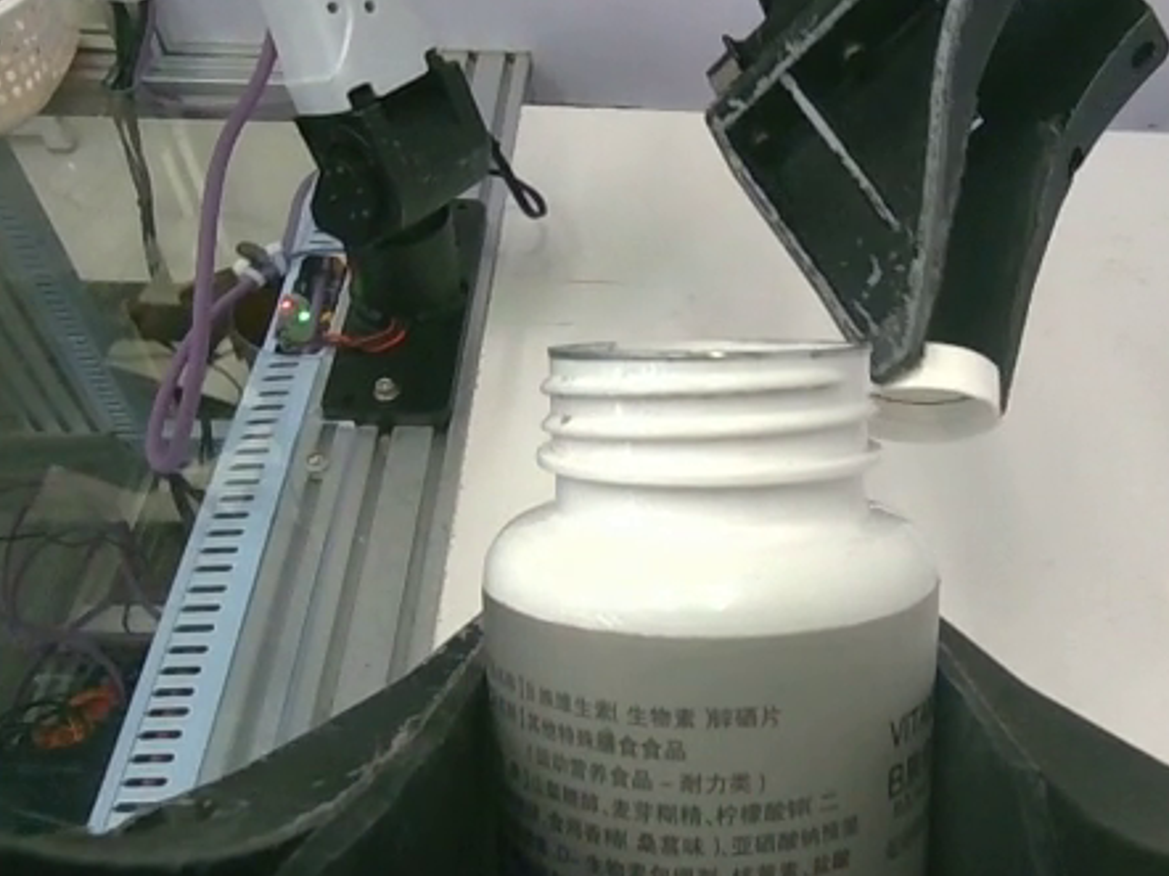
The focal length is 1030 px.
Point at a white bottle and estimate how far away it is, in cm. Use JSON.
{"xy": [710, 655], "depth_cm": 9.7}
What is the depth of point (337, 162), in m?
0.506
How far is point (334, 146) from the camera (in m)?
0.502
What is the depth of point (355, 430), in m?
0.558
